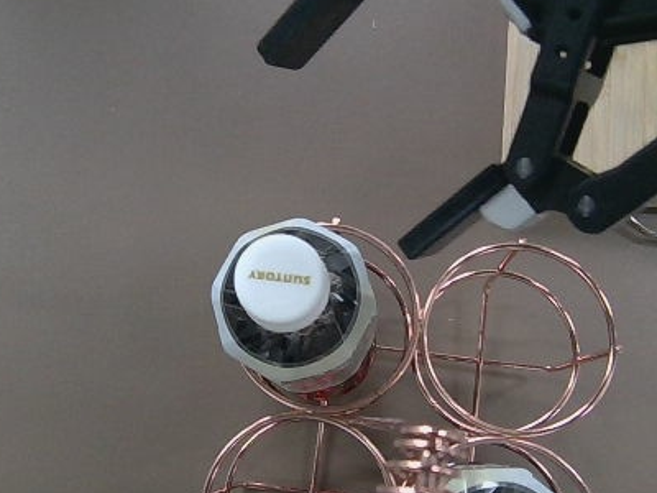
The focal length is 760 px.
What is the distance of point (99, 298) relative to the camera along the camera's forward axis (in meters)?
0.463

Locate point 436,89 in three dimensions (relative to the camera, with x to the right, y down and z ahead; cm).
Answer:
(7.0, -10.2, 50.9)

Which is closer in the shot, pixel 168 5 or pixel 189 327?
pixel 189 327

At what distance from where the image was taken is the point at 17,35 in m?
0.509

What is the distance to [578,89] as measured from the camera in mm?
189

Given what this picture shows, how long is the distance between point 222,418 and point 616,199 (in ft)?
1.028

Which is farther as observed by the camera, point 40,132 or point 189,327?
point 40,132

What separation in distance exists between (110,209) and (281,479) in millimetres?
197

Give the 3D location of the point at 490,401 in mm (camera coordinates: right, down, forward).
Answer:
(97, 93, 455)

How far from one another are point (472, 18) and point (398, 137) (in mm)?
100

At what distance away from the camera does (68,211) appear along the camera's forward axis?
478 mm

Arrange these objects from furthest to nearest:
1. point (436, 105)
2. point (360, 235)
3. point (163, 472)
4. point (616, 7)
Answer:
point (436, 105), point (360, 235), point (163, 472), point (616, 7)

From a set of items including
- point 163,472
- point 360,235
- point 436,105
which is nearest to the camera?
point 163,472

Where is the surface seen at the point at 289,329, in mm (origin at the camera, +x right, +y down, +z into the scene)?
(-13, 29, 262)

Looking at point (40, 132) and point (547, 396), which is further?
point (40, 132)

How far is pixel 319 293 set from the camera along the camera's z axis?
261mm

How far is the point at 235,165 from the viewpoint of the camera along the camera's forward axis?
19.30 inches

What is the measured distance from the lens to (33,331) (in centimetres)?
45.6

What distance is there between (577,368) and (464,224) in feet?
0.898

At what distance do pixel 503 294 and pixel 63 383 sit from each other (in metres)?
0.272

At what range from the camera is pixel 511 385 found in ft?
1.503

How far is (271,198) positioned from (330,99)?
7.8cm

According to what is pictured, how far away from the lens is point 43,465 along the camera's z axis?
435 millimetres
